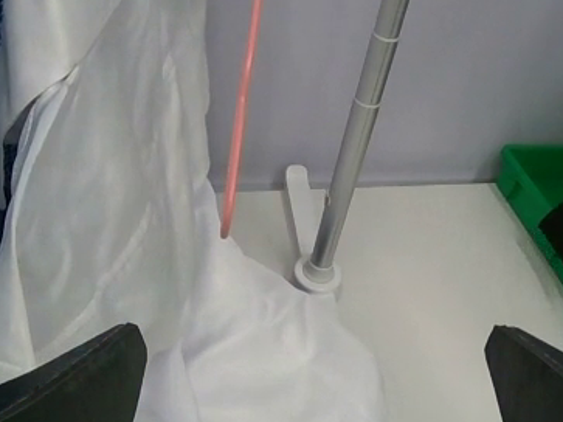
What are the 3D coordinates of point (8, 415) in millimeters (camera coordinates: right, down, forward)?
(-40, 30, 88)

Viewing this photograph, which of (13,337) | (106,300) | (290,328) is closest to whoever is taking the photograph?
(13,337)

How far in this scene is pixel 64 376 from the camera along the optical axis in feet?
0.347

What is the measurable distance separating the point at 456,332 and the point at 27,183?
547mm

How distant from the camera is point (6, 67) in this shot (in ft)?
0.903

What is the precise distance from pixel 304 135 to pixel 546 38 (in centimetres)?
33.6

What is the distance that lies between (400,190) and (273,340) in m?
0.403

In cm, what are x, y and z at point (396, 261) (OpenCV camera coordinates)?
(14.4, 6.4, 74.6)

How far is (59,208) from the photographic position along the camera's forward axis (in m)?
0.268

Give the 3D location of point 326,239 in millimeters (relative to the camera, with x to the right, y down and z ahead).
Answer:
(47, 31, 628)

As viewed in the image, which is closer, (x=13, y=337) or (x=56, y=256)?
(x=13, y=337)

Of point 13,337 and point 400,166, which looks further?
point 400,166

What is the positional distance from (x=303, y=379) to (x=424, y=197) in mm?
419

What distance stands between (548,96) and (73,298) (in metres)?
0.764

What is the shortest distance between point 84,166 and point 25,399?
0.205 m

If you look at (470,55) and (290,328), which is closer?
(290,328)

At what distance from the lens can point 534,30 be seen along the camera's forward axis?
2.491 ft

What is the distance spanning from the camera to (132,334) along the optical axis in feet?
0.465

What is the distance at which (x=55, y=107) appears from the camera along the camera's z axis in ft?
0.866

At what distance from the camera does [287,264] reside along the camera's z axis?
71.4 centimetres

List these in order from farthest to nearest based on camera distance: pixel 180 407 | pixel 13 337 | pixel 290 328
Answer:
pixel 290 328 > pixel 180 407 > pixel 13 337

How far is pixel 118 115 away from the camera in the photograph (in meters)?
0.320

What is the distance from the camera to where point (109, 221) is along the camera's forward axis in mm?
305
